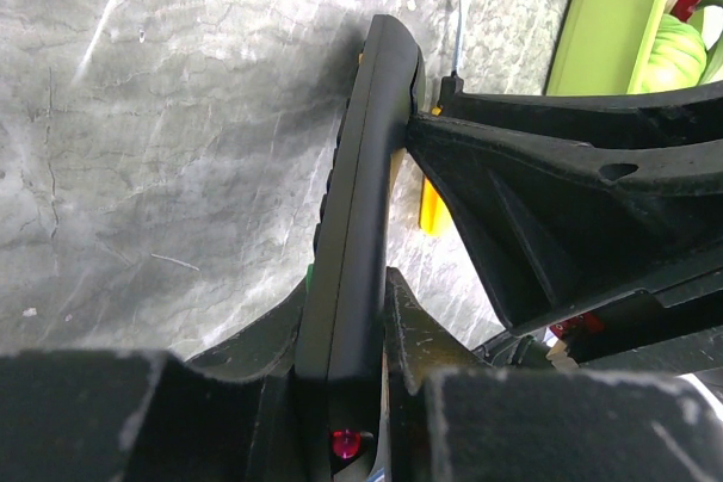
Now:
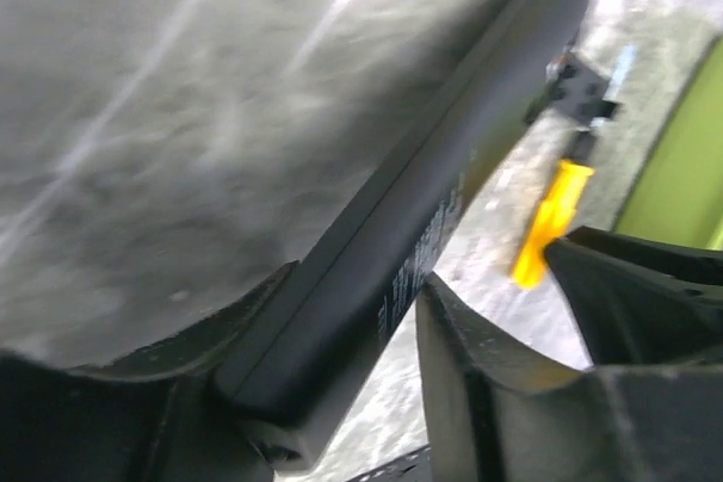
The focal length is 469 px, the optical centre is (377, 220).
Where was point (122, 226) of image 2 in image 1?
out of view
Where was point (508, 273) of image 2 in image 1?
[416, 227]
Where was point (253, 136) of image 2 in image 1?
[57, 150]
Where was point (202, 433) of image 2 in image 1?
on the gripper
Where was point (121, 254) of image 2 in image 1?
out of view
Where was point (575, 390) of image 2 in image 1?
on the gripper
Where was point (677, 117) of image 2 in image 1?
[562, 43]
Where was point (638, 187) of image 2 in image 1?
hidden
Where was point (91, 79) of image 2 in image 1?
out of view
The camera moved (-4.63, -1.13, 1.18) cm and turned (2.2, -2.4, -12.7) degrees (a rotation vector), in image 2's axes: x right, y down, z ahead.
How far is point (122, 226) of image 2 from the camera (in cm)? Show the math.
Same point in image 1: out of view, so can't triangulate
Depth by eye ≈ 11.0 cm
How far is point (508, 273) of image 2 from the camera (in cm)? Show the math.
Same point in image 1: (416, 227)
Lens distortion: small
Corrected for the turn = (416, 227) rotated by (-2.2, 2.4, 12.7) degrees = (431, 256)
Shift in x = 431 - 508 = -77 px
Pixels from centre = 431 - 377 = 54 px
Depth = (focal length · move right - pixels from centre · move ahead) / shift = (469 · (-4.63) - 54 · 1.18) / (-77) = (-2171.47 - 63.72) / (-77) = -2235.19 / (-77) = 29.0 cm
